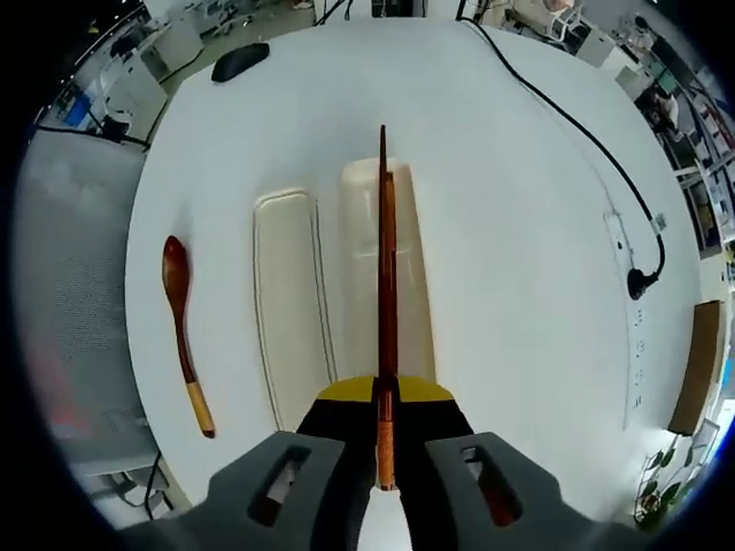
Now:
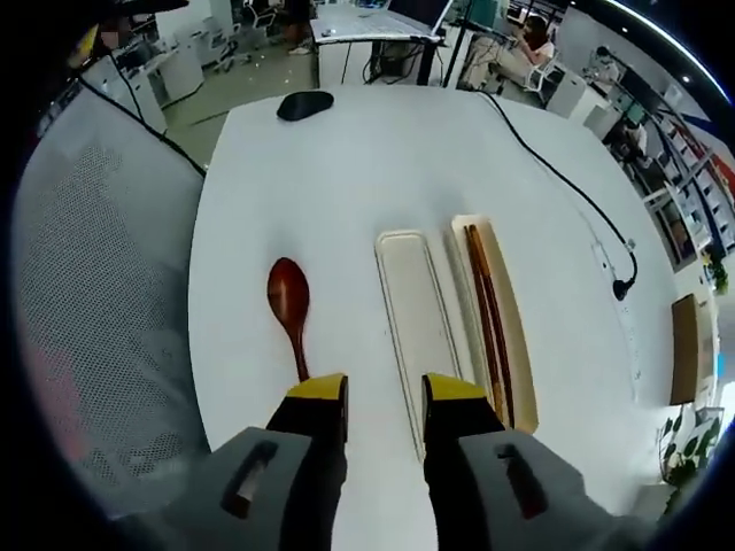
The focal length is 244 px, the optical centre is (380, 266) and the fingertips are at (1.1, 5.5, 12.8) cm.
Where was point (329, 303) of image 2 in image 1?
[206, 281]
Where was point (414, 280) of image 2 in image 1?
[288, 250]
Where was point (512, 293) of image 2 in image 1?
[423, 260]
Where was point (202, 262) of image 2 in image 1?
[133, 243]
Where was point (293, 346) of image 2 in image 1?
[176, 326]
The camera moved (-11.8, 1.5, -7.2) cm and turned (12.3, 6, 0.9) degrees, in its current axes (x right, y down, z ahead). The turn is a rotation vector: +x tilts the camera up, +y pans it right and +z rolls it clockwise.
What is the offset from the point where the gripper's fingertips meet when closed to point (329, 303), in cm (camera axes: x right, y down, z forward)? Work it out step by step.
Match in image 1: (206, 281)
Lens distortion: too large to triangulate
Depth ≈ 21.8 cm
Right of the camera ≈ -4.7 cm
Down from the camera ≈ 3.4 cm
From the fingertips = (right, down, depth) - fingertips = (-4.7, 3.4, 21.8) - (1.1, 5.5, 12.8) = (-5.8, -2.1, 9.0) cm
Is that point where the fingertips would close? no
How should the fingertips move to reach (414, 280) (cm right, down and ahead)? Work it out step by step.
Match in image 1: (288, 250)
Lens distortion: small
Corrected for the turn = (288, 250) rotated by (-12.3, -6, -0.9) degrees = (256, 305)
Shift in x = 256 - 414 = -158 px
Pixels from centre = 256 - 380 = -124 px
Depth = (focal length * move right - pixels from centre * move ahead) / shift = (244 * (-11.8) - (-124) * (-7.2)) / (-158) = (-2879.2 - 892.8) / (-158) = -3772 / (-158) = 23.9 cm
Right of the camera = (x - centre x) * depth / focal length = (414 - 380) * 23.9 / 244 = 3.3 cm
Down from the camera = (y - centre y) * depth / focal length = (280 - 266) * 23.9 / 244 = 1.4 cm
From the fingertips = (right, down, depth) - fingertips = (3.3, 1.4, 23.9) - (1.1, 5.5, 12.8) = (2.2, -4.1, 11.1) cm
Is that point where the fingertips would close? no
